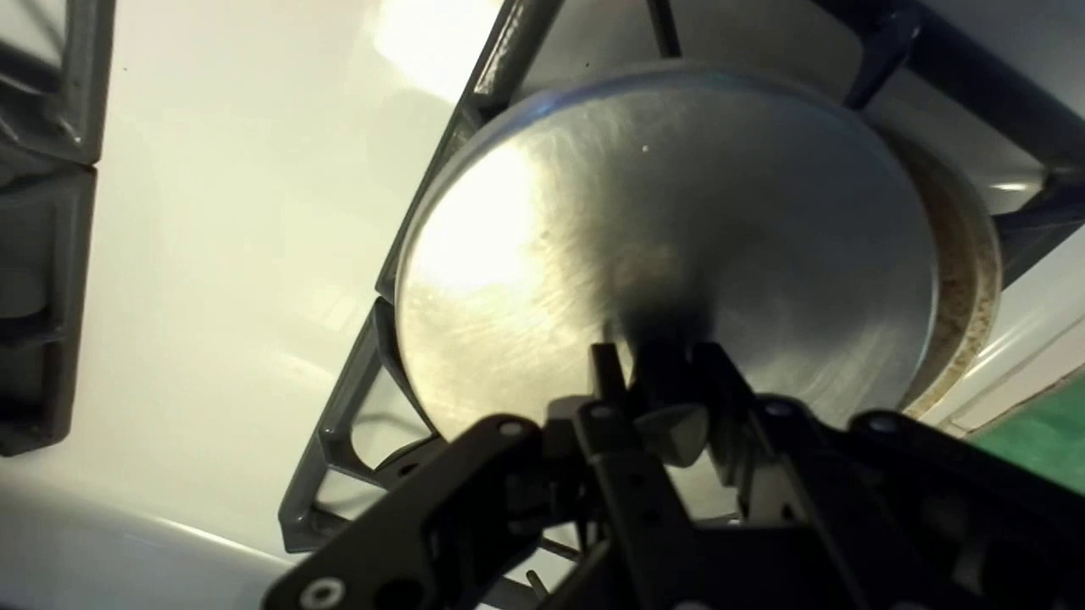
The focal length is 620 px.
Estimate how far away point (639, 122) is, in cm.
13.9
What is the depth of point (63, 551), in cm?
45.0
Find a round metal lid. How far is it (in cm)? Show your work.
Position in the image: (680, 202)
Edges: (401, 256), (931, 240)
Size in the image = √((931 − 401)² + (256 − 240)²) = 530 px
Physical size ≈ 13.3 cm
Distance = focal length × physical size ÷ size in the image = 620 × 13.3 ÷ 530 = 15.6 cm
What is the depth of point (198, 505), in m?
0.447
